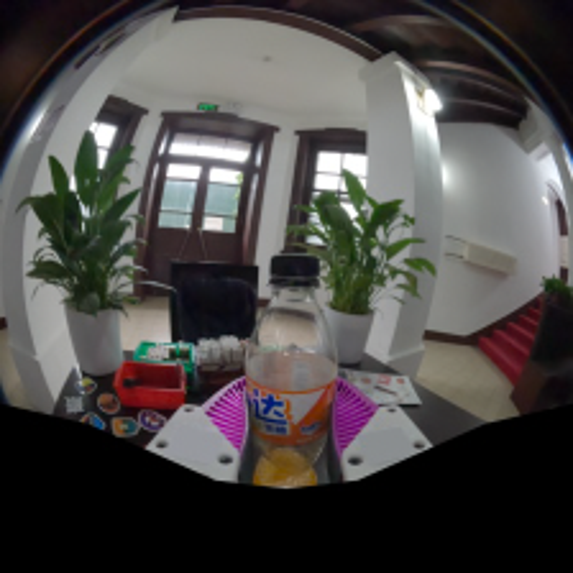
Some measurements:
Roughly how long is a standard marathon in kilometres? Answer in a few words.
About 42 kilometres
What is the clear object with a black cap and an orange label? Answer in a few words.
A plastic drink bottle
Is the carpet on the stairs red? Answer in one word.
Yes
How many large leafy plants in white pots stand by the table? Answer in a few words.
Two plants
Is it the case that the table located at (436, 408) is closer to the camera than the dark chair located at (213, 300)? Reply YES or NO.
YES
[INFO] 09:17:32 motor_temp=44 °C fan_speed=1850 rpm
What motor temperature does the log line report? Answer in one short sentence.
The log line reports a motor temperature of 44 °C.
